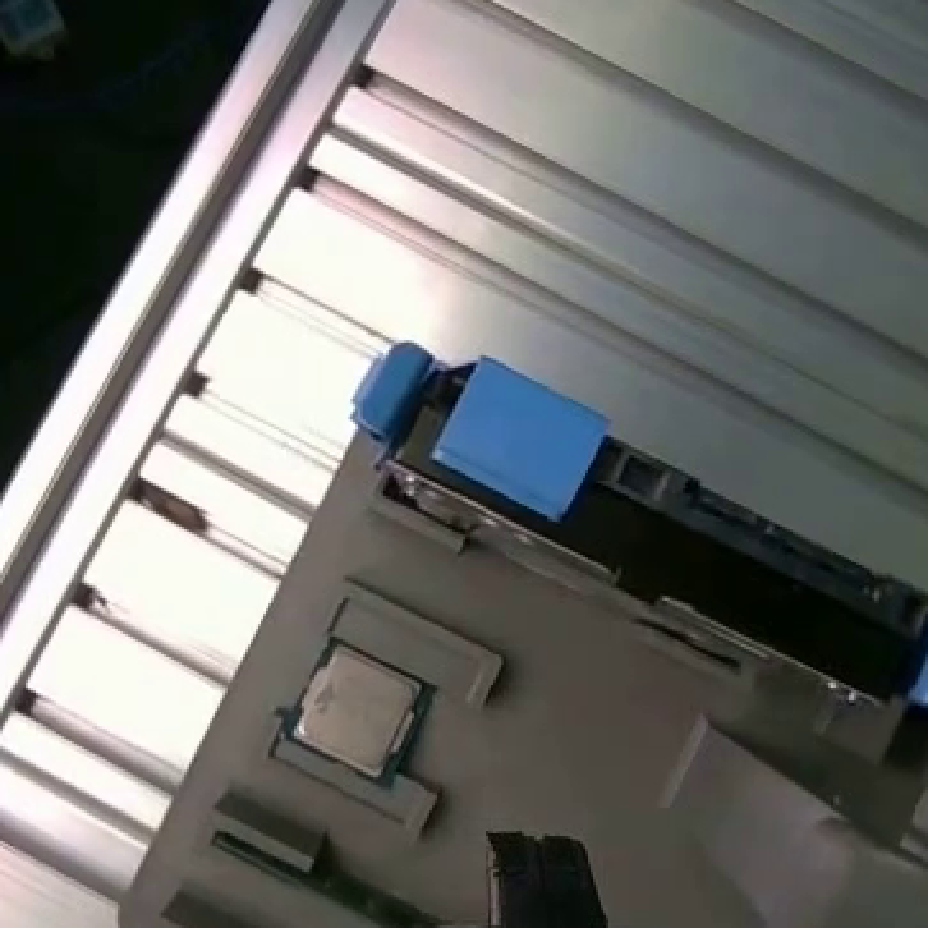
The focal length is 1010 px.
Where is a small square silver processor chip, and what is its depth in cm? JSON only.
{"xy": [359, 699], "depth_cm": 31.9}
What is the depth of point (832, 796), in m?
0.328
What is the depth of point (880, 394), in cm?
34.1
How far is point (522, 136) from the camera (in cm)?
34.3
